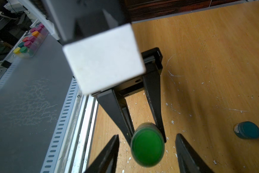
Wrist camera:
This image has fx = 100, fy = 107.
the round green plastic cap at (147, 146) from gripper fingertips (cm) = 0.6
